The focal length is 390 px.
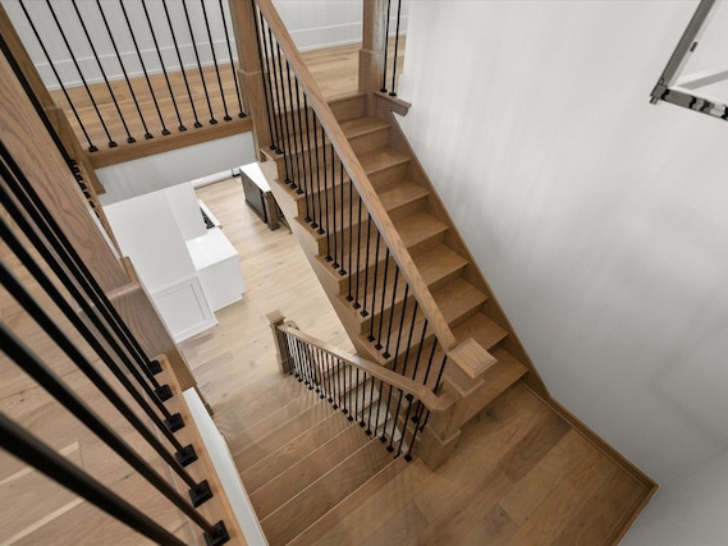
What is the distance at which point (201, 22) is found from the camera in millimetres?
3727

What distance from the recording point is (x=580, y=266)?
2287 mm

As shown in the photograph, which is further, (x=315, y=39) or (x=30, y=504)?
(x=315, y=39)

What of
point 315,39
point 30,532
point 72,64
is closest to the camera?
point 30,532

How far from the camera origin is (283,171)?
8.68 ft

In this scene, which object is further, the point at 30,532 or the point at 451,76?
the point at 451,76

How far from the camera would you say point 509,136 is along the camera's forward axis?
2431 mm

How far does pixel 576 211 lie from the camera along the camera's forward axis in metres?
2.22

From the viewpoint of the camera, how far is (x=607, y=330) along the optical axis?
7.45 feet

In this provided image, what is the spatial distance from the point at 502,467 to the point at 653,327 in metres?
1.20

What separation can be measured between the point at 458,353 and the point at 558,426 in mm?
1425

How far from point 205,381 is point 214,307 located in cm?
125

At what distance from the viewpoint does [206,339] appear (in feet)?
16.8

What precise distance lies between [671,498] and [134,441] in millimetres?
2597

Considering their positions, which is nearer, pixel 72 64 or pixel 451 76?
pixel 451 76

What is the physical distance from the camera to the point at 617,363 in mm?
2285

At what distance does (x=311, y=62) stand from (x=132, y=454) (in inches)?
164

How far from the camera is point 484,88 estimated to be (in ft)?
8.10

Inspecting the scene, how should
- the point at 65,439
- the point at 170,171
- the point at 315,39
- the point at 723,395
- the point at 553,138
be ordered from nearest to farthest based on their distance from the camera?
the point at 65,439 < the point at 723,395 < the point at 553,138 < the point at 170,171 < the point at 315,39

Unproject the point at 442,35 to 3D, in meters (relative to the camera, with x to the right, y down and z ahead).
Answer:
(0.51, -1.58, 2.59)

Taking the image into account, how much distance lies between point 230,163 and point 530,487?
2.92m

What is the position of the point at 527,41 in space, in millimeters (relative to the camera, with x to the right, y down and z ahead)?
(891, -1265, 2145)

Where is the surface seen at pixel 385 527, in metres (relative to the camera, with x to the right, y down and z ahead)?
(0.12, 1.40, 2.13)
